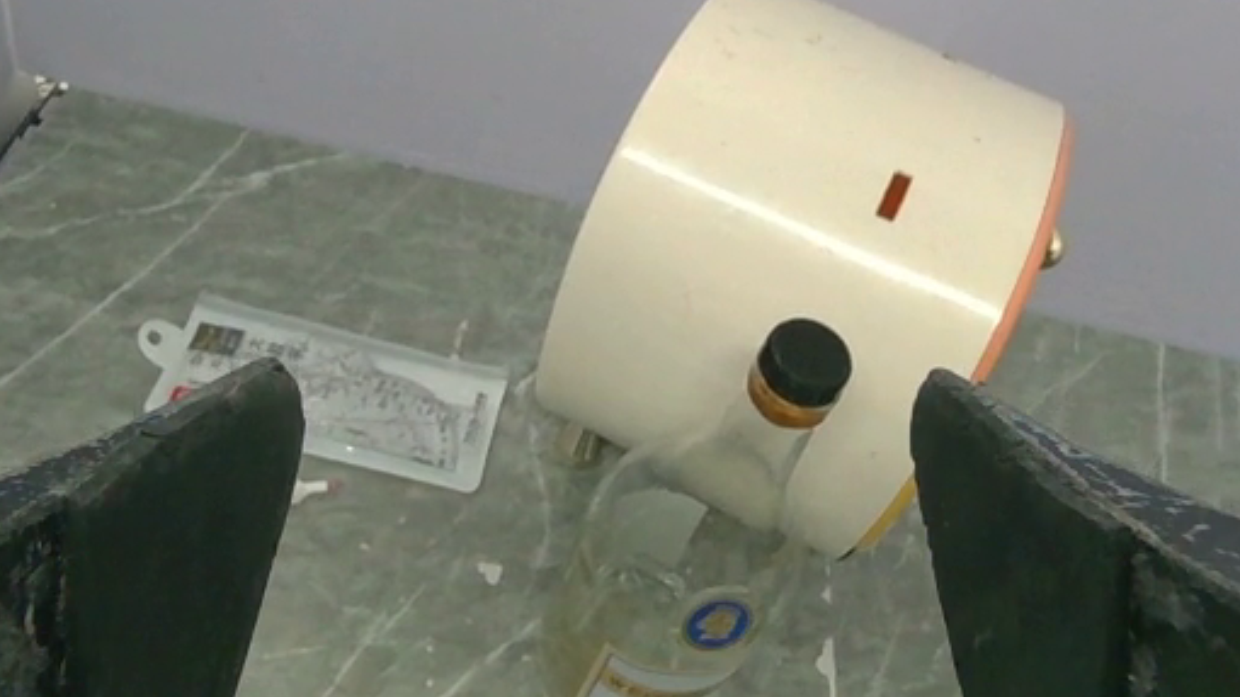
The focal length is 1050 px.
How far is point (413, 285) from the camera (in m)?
0.628
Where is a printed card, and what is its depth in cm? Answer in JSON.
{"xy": [326, 387], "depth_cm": 56.4}
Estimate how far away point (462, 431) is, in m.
0.567
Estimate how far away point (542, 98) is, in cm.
66.2
